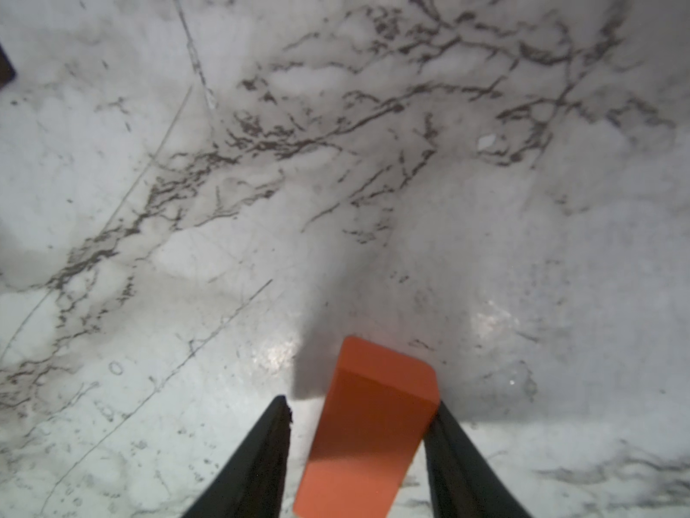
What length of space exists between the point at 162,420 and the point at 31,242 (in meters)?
0.075

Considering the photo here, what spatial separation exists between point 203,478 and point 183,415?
3.1cm

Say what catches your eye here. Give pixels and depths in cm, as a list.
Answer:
- orange brick [371, 431]: 8.5 cm

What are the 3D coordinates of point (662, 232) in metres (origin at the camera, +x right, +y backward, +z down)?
(0.080, -0.069, -0.006)

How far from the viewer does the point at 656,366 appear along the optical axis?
0.079m

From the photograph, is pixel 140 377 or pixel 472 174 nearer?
pixel 472 174

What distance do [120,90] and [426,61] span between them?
0.274 ft

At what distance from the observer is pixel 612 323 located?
0.256ft

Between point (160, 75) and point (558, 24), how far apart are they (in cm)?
9.9

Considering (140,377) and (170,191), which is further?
(140,377)

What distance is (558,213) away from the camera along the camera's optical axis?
0.236ft

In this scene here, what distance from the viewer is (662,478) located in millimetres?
90

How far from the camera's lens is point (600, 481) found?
0.094 meters

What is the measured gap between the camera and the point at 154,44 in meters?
0.077

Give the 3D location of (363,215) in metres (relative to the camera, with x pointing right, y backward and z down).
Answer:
(0.005, -0.081, -0.012)

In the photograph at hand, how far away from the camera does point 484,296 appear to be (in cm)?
8.2

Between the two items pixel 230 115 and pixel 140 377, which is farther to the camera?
pixel 140 377

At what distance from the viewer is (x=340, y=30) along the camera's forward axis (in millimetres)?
68
